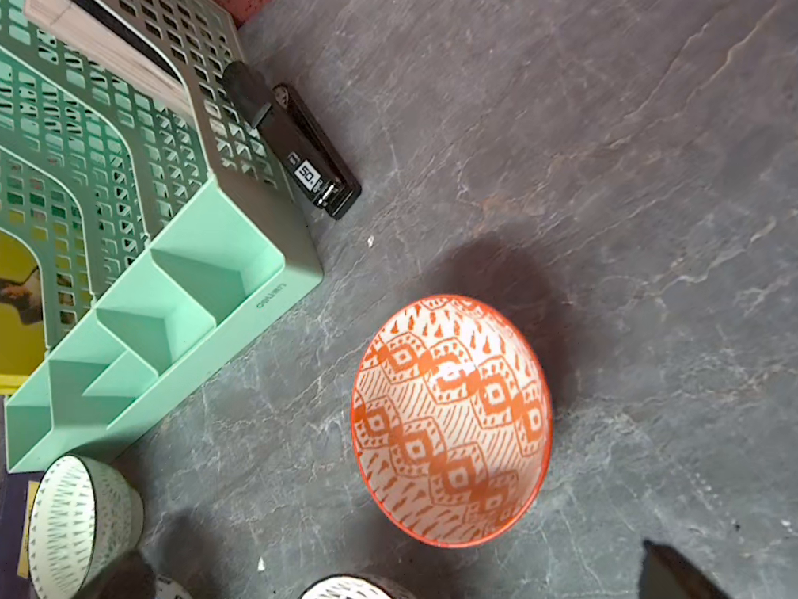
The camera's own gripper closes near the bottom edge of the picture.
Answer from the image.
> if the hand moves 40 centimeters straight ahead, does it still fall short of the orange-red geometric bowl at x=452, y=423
No.
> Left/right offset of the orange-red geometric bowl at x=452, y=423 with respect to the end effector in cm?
Right 3.7 centimeters.
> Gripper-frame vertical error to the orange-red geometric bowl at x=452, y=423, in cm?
Down 12.9 centimeters.
